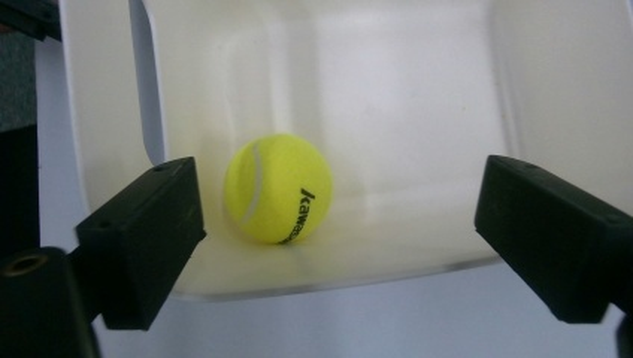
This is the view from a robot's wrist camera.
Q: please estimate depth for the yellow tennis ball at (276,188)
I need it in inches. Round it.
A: 7
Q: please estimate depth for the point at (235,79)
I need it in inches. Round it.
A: 10
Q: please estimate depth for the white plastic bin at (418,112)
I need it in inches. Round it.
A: 10
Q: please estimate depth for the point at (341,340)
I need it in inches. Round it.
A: 9
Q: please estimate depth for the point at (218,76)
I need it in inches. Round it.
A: 10
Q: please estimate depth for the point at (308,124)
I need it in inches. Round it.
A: 10
